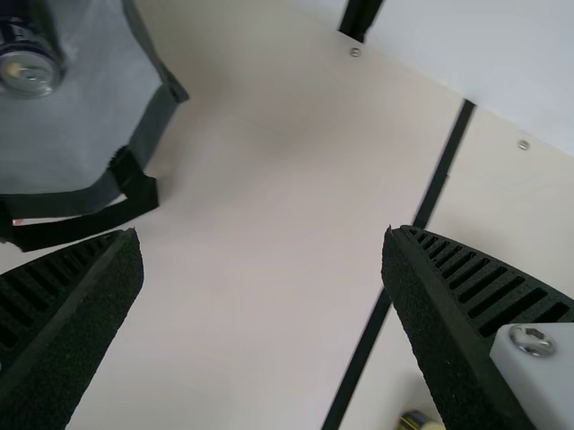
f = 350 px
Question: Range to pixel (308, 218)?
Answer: 0.410 m or so.

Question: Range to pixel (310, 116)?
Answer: 0.438 m or so.

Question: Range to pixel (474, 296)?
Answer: 0.079 m or so.

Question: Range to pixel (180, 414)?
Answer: 0.351 m or so.

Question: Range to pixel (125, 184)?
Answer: 0.301 m or so.

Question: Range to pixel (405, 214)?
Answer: 0.425 m or so.

